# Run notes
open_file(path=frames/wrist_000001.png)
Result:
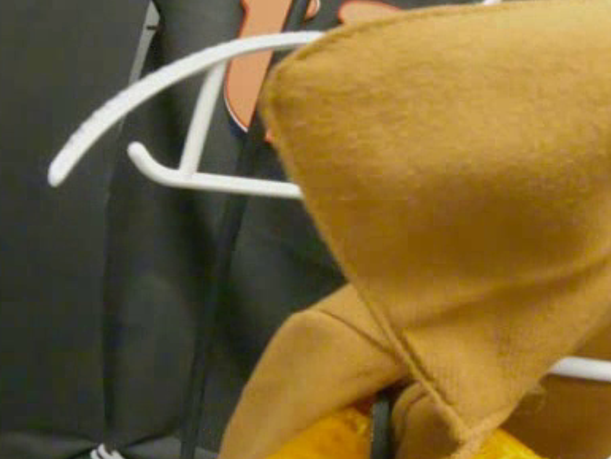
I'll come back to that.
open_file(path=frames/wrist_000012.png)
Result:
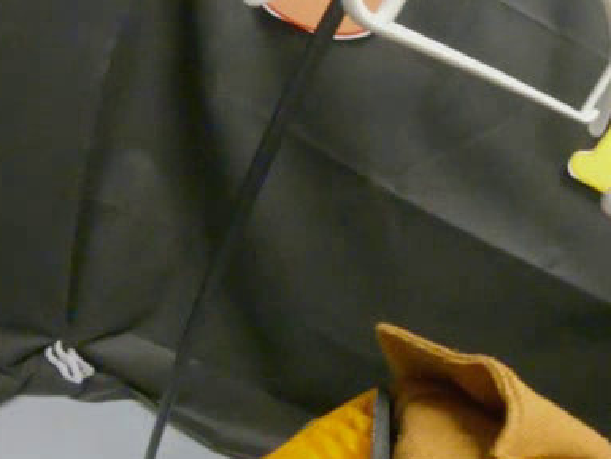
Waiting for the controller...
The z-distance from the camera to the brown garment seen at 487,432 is 10.1 centimetres.
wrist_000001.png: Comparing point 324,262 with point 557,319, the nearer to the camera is point 557,319.
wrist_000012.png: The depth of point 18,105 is 71.3 centimetres.
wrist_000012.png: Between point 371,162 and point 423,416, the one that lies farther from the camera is point 371,162.
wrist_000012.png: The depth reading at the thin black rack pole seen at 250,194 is 42.5 centimetres.
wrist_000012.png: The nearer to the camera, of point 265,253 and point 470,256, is point 470,256.
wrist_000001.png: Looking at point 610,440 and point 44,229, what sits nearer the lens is point 610,440.
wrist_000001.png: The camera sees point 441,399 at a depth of 9.5 centimetres.
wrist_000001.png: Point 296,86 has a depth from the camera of 8.2 centimetres.
